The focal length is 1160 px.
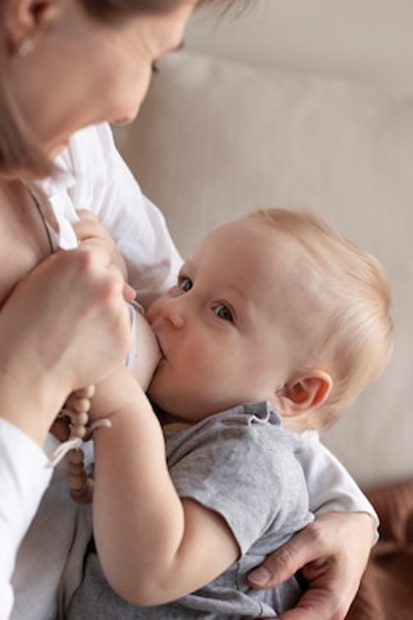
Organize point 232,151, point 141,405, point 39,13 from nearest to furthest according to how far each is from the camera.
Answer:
point 39,13 → point 141,405 → point 232,151

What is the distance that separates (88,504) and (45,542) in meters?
0.05

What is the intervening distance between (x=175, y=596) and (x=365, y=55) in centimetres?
131

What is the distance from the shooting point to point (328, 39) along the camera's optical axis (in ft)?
6.72

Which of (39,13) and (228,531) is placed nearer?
(39,13)

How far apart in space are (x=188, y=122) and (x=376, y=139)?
1.02 ft

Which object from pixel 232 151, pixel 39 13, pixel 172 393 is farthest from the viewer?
pixel 232 151

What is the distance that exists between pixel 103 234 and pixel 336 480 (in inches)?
15.0

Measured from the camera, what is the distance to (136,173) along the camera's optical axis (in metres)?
1.89

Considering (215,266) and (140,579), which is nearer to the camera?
(140,579)

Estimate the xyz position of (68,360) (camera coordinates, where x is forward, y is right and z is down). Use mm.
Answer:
(954, -114, 42)

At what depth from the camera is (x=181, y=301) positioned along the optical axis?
1245 millimetres

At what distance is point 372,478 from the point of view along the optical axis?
185 centimetres

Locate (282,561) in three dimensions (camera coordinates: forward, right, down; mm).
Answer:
(1151, 76, 252)

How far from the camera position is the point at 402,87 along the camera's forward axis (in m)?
2.15

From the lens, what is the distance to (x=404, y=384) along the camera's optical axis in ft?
6.10

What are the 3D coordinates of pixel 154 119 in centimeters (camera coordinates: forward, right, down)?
(189, -8, -31)

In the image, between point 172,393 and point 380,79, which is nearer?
point 172,393

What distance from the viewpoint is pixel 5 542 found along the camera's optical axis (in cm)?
91

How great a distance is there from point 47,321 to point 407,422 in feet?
3.36

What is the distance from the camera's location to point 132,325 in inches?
45.3

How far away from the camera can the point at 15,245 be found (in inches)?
41.1

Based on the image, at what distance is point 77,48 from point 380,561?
3.82ft
